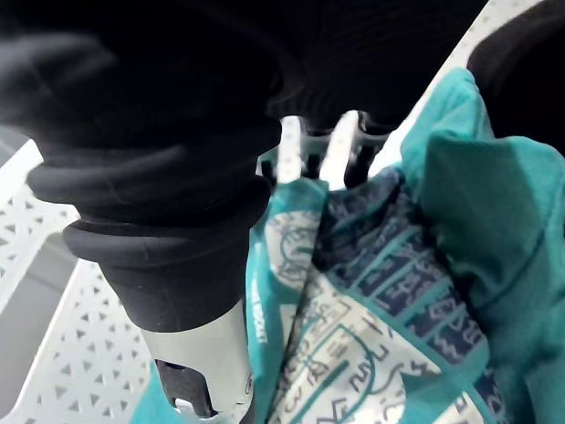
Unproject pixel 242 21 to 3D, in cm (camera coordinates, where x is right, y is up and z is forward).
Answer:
(-0.6, 2.9, 4.2)

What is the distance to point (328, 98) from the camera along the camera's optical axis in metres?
0.076

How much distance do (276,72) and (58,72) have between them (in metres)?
0.034

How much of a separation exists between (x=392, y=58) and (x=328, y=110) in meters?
0.021

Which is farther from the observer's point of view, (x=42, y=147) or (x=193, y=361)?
(x=193, y=361)

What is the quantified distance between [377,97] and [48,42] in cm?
7.3

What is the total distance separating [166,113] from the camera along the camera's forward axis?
0.141 feet

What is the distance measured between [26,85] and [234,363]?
3.00 inches

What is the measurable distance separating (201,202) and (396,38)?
54 mm

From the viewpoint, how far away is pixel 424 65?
0.070 metres

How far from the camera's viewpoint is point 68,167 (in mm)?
47

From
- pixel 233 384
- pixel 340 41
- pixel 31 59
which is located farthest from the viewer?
pixel 233 384

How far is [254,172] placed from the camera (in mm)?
63

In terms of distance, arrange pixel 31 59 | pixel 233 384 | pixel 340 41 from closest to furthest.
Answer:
pixel 31 59, pixel 340 41, pixel 233 384

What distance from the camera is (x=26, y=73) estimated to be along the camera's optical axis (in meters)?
0.035

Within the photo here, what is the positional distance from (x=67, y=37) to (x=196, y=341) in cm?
6.4

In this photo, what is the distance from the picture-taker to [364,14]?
5.3 centimetres

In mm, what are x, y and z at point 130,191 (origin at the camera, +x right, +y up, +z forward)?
(-26, 4, 47)

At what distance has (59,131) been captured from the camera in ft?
0.138

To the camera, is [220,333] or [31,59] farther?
[220,333]

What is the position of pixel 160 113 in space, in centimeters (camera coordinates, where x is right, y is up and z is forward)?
(-1.9, 1.5, 4.3)

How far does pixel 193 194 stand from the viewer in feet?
0.169
